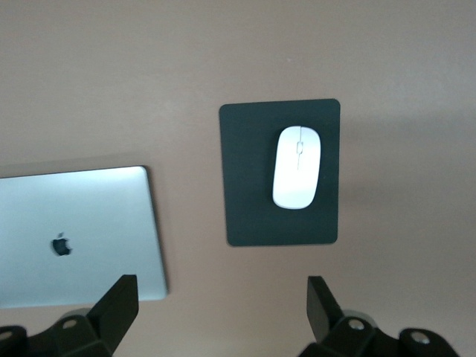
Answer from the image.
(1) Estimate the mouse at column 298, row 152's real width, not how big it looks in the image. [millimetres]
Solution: 57 millimetres
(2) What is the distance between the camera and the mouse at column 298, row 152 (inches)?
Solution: 14.9 inches
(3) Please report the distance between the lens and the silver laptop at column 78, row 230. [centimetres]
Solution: 43.0 centimetres
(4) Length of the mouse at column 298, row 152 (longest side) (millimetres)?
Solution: 113 millimetres
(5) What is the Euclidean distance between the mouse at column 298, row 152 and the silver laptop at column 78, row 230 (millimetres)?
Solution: 343 millimetres
